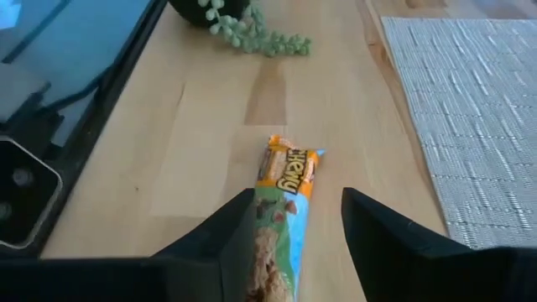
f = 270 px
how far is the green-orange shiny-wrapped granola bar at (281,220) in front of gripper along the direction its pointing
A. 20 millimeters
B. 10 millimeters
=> A
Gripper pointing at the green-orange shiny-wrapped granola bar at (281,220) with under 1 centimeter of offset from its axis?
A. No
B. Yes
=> A
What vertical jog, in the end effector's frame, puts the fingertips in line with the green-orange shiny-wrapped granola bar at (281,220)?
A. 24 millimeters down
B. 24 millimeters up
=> A
